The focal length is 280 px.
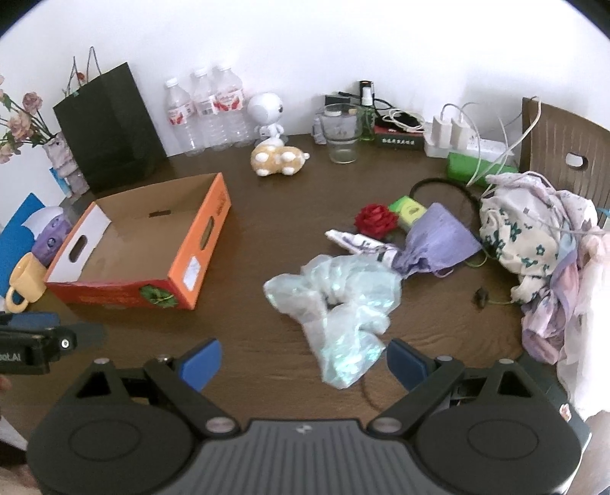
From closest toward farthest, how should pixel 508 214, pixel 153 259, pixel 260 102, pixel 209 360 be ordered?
1. pixel 209 360
2. pixel 508 214
3. pixel 153 259
4. pixel 260 102

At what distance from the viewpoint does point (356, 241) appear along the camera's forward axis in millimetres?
366

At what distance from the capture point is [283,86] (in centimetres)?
56.5

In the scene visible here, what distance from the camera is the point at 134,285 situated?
320mm

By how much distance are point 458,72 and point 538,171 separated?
0.295m

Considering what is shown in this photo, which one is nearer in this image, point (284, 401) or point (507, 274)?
point (284, 401)

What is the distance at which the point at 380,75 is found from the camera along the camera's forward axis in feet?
1.704

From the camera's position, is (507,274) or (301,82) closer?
(507,274)

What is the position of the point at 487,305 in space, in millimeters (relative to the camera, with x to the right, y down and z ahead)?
(234, 39, 310)

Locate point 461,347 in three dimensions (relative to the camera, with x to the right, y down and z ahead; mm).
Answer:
(179, 83, 285)

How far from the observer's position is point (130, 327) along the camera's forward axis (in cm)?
36.1

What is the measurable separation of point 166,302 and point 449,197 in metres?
0.485

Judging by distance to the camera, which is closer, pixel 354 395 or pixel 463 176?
pixel 354 395

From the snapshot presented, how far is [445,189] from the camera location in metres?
0.460

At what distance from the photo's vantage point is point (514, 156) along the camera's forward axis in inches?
18.86

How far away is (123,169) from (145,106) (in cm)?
18.8

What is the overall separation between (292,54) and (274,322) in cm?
57.9

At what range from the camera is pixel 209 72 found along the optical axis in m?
0.527

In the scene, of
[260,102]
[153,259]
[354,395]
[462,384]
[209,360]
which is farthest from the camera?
[260,102]

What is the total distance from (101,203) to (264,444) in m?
0.666

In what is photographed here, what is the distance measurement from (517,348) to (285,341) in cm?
28.7

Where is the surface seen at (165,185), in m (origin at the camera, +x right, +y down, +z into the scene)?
(-0.262, -0.168, 0.468)

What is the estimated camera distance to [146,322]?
1.192 ft
